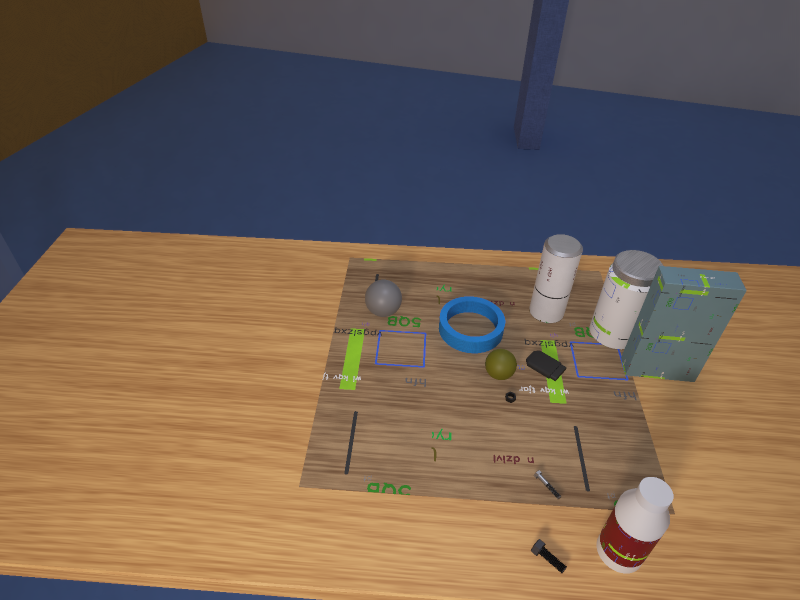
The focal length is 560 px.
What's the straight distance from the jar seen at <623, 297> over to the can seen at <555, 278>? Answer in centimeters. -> 9.4cm.
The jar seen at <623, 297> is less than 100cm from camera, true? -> Yep.
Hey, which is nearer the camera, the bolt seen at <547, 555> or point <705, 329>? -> The bolt seen at <547, 555>.
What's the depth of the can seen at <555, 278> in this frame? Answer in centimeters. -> 79.5cm.
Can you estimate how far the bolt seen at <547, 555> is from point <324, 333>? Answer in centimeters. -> 42.5cm.
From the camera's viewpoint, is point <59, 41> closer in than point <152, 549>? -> Nope.
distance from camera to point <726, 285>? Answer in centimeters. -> 66.8cm.
